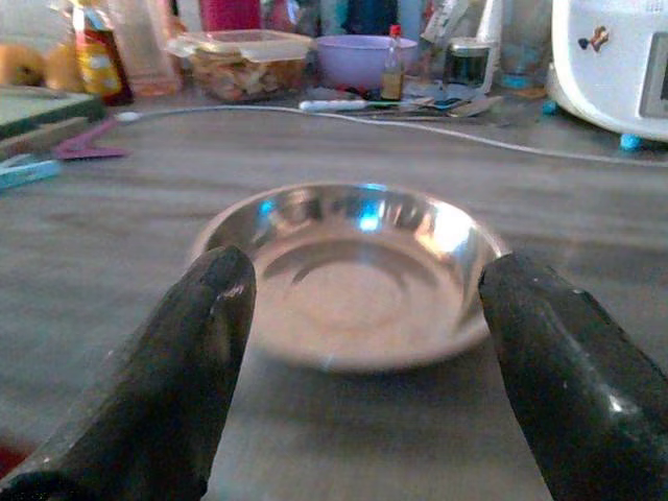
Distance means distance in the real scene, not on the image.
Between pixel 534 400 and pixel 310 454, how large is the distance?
0.086 meters

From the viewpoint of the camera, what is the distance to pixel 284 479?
130 mm

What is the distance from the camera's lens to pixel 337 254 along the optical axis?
8.85 inches

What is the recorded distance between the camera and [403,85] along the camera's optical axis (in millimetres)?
532

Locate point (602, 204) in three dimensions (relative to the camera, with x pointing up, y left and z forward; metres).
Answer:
(0.028, -0.189, 0.298)

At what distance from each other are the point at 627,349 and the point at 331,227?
0.189 meters

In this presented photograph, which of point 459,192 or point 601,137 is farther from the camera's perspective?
point 601,137

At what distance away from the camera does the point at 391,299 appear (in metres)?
0.198

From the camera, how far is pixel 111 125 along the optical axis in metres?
0.452

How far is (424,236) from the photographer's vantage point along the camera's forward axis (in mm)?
233

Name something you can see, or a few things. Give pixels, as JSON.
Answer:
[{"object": "purple bowl", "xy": [365, 57]}, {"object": "clear lidded food box", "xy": [242, 57]}]

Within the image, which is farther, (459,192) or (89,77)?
(89,77)

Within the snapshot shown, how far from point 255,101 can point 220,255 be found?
1.645ft

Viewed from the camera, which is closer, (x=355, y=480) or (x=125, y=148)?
(x=355, y=480)

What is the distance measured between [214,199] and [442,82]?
41.5 centimetres

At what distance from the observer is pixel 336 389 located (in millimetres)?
158

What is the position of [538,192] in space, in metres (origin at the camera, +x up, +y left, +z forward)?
(0.039, -0.151, 0.315)

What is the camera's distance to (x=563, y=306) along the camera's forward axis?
2.77 inches
